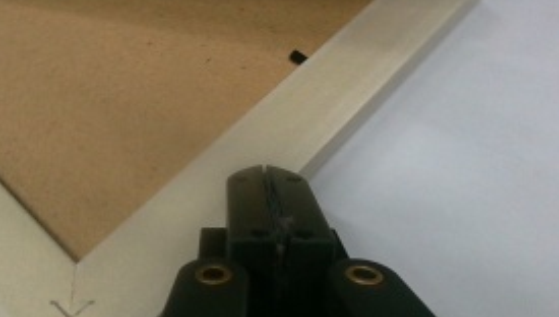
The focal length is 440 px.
**Question:** Please report the distance between the lens and the spot at pixel [507, 311].
**Answer:** Somewhere near 132 millimetres.

**Question:** Is the distance from the camera to the spot at pixel [362, 49] smaller than the distance from the camera to the spot at pixel [373, 309]?
**Answer:** no

**Question:** Tell me the distance from the viewpoint to the spot at pixel [525, 143].
**Answer:** Close to 162 millimetres.

**Question:** How far away does the spot at pixel [383, 122] sit from the point where this was shot?
**Answer:** Roughly 148 millimetres.

**Question:** distance from camera to the spot at pixel [267, 3]?
**Answer:** Roughly 180 millimetres from the viewpoint.

**Question:** how far away is the spot at pixel [41, 283] from the camera in this shot
**Answer:** I'd estimate 95 millimetres.

